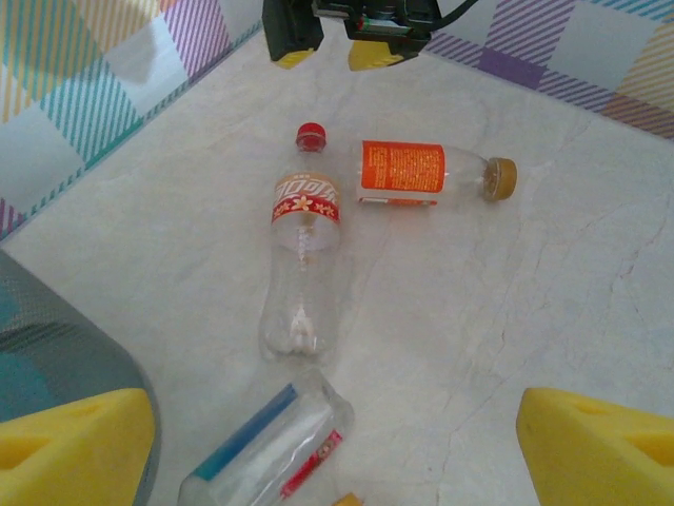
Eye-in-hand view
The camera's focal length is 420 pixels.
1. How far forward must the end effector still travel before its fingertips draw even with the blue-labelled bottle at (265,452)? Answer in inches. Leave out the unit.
4.8
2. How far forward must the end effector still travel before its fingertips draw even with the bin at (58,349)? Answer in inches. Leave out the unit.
4.0
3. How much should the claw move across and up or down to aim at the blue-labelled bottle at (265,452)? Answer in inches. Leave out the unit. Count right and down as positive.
[-1.7, 6.6]
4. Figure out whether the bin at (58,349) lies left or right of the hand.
left
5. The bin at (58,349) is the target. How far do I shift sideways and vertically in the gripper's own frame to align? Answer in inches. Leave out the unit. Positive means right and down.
[-5.6, 2.6]
